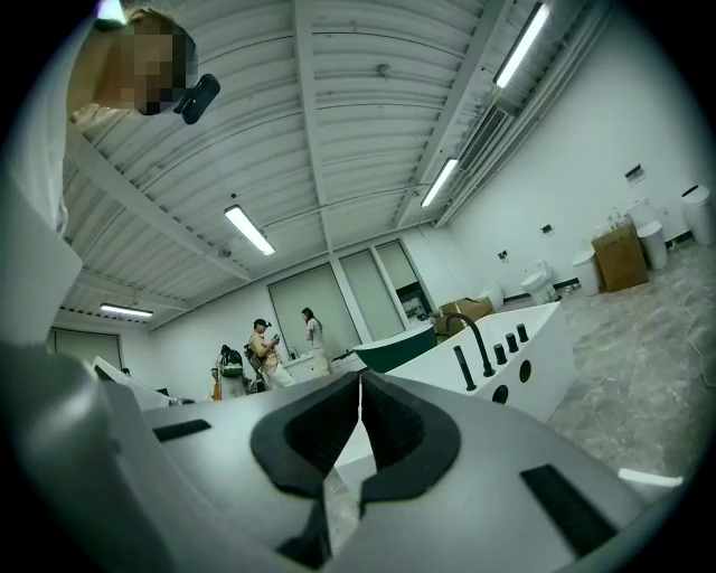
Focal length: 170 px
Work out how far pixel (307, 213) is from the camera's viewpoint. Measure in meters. 2.20 metres
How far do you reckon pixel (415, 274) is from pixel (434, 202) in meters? 1.84 metres
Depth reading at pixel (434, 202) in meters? 3.61 metres
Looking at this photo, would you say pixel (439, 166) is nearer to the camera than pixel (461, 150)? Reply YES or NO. NO
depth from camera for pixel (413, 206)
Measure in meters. 3.52 metres
